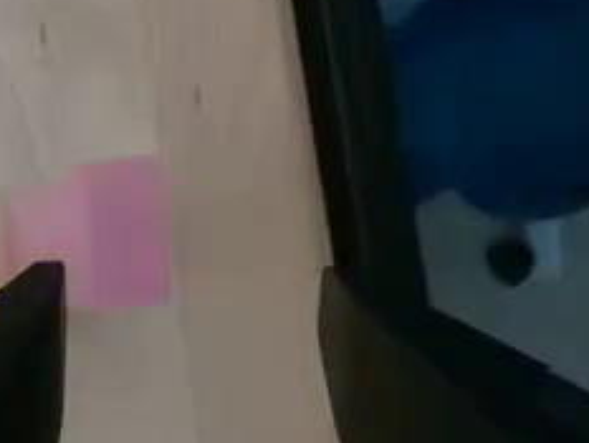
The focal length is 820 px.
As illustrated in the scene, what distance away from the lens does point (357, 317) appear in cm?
9.5

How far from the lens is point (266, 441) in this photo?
22.9 cm

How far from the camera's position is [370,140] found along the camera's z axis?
24.3cm

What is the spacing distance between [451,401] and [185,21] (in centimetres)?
16.9

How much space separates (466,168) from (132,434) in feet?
1.58

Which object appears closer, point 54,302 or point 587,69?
point 54,302

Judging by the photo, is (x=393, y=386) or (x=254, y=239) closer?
(x=393, y=386)

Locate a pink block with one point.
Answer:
(92, 234)

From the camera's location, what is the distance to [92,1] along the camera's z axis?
0.693ft

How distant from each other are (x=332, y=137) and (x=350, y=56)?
0.02m

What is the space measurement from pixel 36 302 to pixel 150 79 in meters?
0.14

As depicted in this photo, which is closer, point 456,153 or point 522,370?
point 522,370

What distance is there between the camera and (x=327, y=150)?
0.791 feet

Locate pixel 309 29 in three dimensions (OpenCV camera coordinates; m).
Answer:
(0.004, -0.056, 0.241)

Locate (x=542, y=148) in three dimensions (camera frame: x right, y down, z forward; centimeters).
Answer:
(17.5, -5.5, 65.2)

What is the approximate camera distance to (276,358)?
232mm

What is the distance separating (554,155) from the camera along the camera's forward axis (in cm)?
65.9

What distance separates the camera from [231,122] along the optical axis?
0.753 ft
